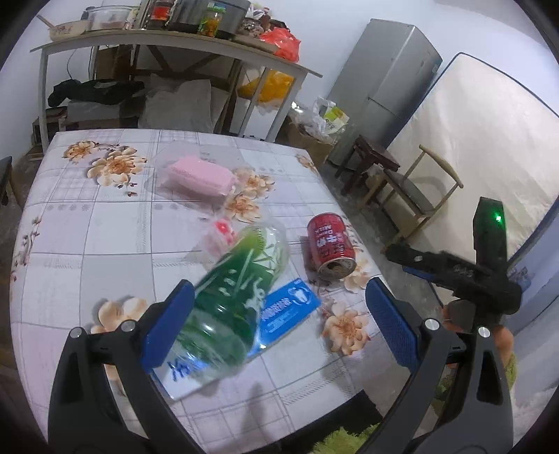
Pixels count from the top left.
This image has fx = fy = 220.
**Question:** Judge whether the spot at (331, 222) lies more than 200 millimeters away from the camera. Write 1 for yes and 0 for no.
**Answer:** 1

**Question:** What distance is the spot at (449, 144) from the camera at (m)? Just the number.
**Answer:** 1.234

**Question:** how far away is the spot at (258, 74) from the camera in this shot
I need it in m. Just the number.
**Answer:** 1.581

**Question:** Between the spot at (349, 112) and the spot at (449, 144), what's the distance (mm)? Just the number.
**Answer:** 946

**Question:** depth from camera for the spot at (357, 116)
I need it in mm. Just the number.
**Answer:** 1615

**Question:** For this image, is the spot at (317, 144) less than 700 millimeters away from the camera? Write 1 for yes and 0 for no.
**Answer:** 0

